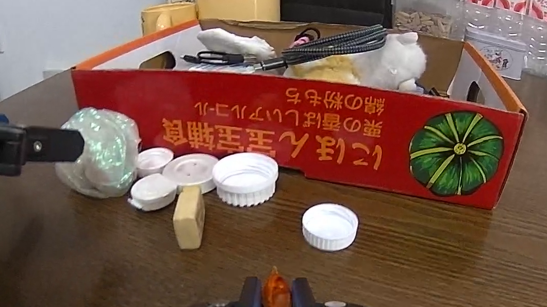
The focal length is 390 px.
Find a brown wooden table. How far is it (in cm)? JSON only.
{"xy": [481, 288], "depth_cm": 17.5}
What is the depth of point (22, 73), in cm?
129.0
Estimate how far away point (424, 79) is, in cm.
40.2
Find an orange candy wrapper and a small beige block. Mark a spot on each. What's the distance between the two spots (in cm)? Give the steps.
Orange candy wrapper: pixel (276, 301), depth ~ 13.5 cm
Small beige block: pixel (189, 216), depth ~ 19.1 cm
Offset across the image ~ 5.2 cm
Depth offset = 19.1 - 13.5 = 5.6 cm
Distance = sqrt(offset across the image**2 + depth offset**2) = sqrt(5.2**2 + 5.6**2) = 7.6 cm
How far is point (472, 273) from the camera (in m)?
0.18
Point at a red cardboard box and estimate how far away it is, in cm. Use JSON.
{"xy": [327, 143], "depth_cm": 23.7}
